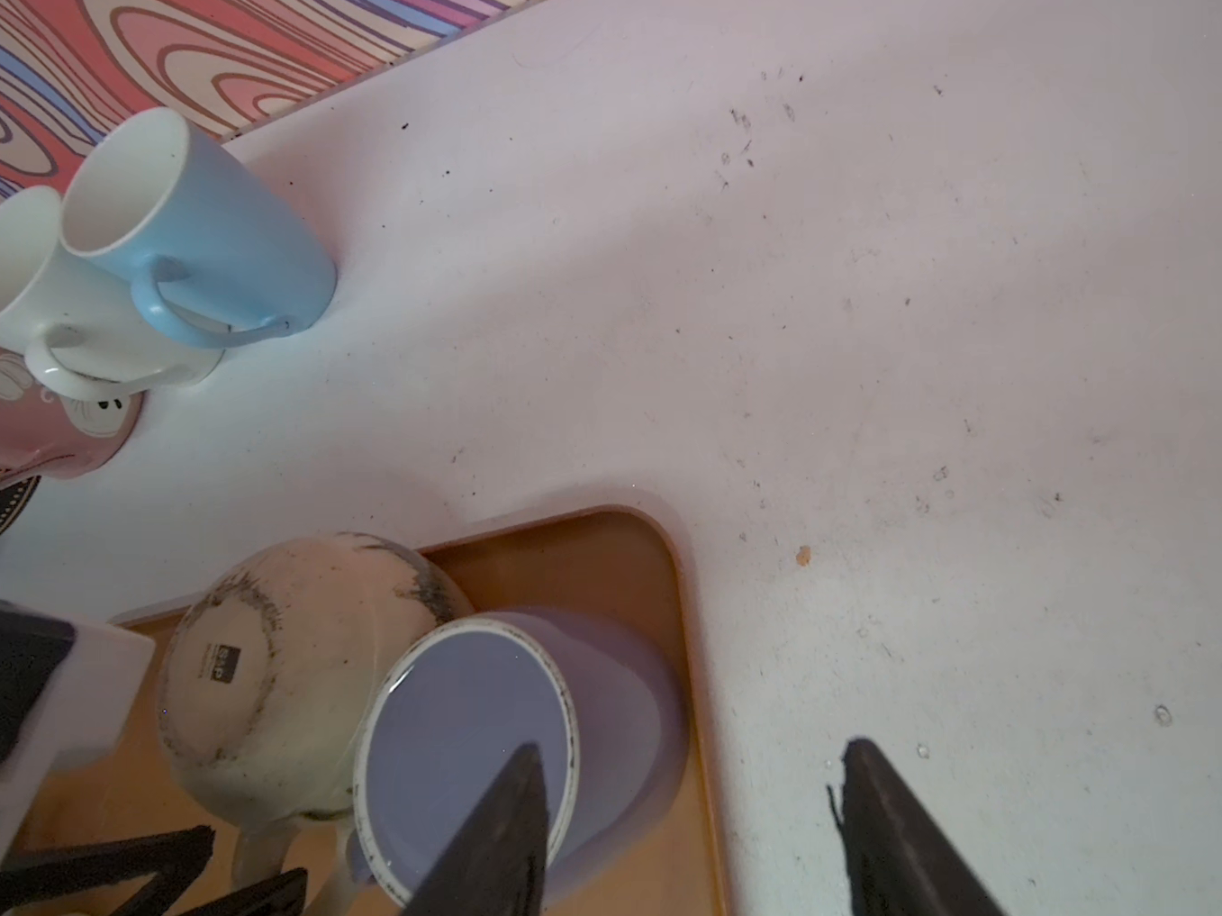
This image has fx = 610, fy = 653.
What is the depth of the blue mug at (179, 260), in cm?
30.3
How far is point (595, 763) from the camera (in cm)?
17.7
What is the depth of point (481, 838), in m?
0.073
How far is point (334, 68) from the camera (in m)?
0.474
